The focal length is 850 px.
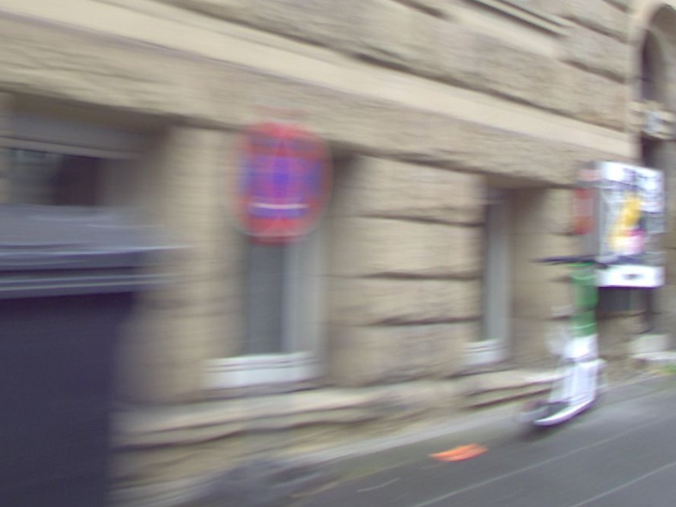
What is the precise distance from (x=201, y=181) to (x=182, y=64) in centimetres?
61

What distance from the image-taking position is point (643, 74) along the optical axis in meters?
9.78

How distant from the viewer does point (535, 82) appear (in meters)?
7.17

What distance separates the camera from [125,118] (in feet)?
15.0

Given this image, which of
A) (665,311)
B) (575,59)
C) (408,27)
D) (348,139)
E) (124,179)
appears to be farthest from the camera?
(665,311)

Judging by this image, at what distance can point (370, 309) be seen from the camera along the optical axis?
564 cm

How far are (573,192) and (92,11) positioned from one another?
4.73 meters

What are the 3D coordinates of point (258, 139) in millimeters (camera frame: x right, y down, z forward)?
(-389, -532, 4095)

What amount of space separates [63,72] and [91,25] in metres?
0.32

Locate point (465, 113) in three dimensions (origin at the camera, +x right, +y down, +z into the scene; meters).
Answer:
(0.93, -1.00, 6.43)

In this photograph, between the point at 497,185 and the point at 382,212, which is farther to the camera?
the point at 497,185

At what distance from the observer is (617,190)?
7406 mm

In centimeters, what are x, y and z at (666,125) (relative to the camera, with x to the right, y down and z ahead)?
(354, -134, 971)

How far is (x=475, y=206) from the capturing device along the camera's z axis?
311 inches

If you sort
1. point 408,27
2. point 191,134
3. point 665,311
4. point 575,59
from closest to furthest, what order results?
point 191,134
point 408,27
point 575,59
point 665,311

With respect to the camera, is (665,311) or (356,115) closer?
(356,115)

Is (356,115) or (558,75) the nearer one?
(356,115)

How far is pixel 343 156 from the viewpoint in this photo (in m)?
5.83

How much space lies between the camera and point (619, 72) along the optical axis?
27.4 feet

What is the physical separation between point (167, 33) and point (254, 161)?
0.94 m

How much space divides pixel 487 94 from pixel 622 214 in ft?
5.57

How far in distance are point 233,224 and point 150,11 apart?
3.84 ft

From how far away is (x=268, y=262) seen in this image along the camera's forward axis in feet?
20.4
